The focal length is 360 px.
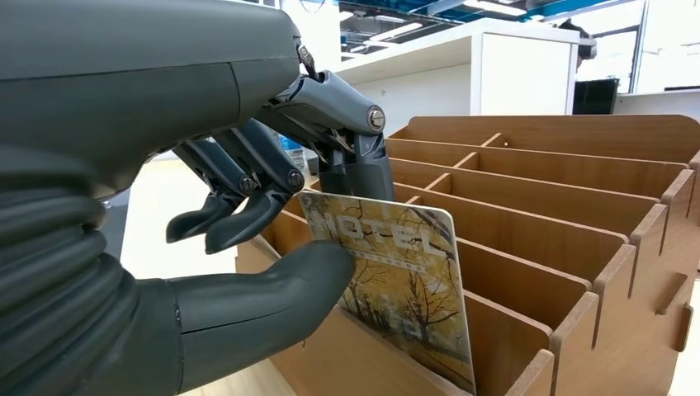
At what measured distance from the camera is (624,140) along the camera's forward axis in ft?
0.529

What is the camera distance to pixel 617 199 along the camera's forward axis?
12.9cm

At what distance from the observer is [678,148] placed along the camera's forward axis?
0.145m

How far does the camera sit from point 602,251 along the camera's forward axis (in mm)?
117

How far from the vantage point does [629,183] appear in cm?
14.4

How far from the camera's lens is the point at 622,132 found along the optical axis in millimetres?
162
